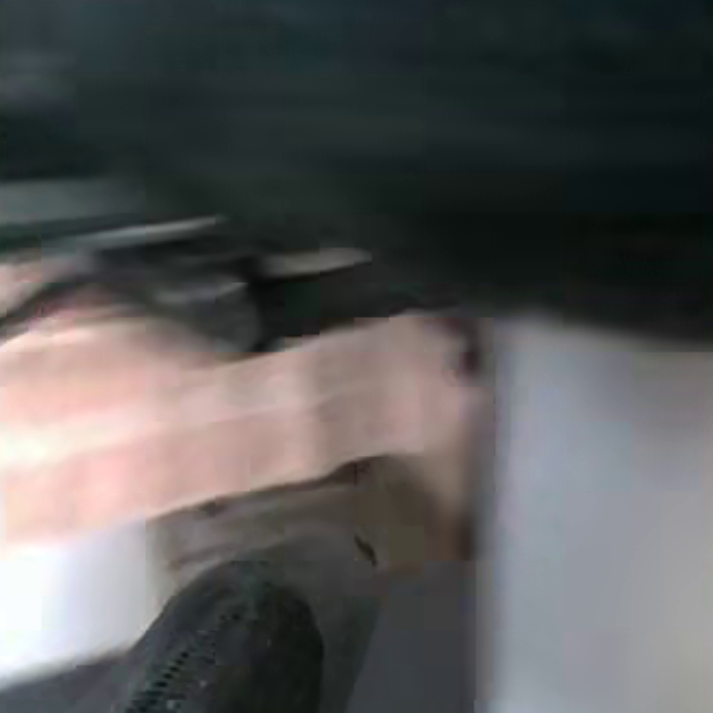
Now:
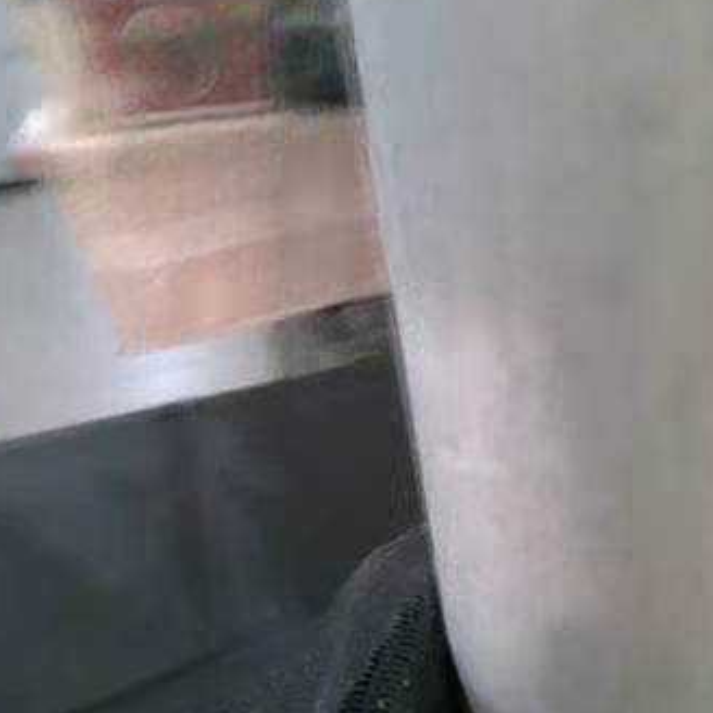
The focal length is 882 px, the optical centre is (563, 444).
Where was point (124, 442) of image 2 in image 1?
[18, 706]
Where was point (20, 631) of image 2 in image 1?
out of view
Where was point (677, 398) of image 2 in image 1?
out of view
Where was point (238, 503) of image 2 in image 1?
out of view
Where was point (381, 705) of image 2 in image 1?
on the gripper
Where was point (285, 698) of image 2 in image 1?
on the gripper
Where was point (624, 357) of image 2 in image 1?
out of view
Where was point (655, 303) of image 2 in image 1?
out of view
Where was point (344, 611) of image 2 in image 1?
on the gripper
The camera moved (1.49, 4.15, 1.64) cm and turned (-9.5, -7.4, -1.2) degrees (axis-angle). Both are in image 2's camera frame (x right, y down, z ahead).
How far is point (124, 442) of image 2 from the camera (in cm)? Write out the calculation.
In image 1: (18, 706)
Lens distortion: small
Corrected for the turn = (18, 706) rotated by (9.5, 7.4, 1.2) degrees = (175, 532)
Parallax in y = 532 - 442 = 90 px
Pixels from centre = 532 - 444 = 88 px
Depth = (focal length · move down - pixels from centre · move ahead) / parallax = (882 · 4.15 - 88 · 1.64) / 90 = (3660.3 - 144.32) / 90 = 3515.98 / 90 = 39.1 cm
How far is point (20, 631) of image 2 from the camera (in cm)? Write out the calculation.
In image 1: out of view, so can't triangulate
Estimated depth ≈ 29.4 cm
